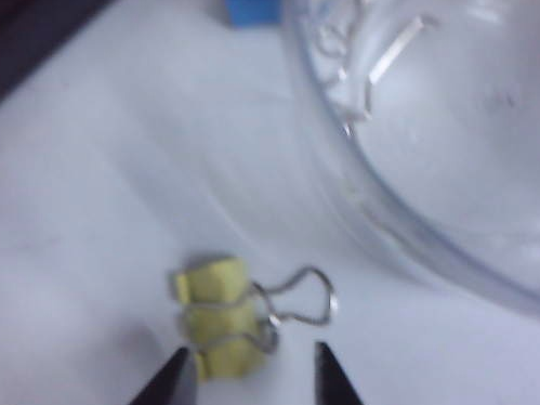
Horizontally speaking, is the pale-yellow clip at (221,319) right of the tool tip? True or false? false
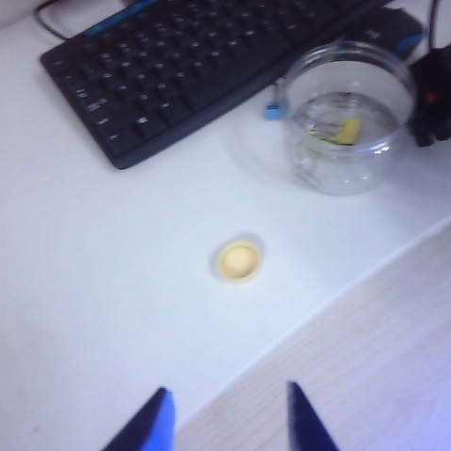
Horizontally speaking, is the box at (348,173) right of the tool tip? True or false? true
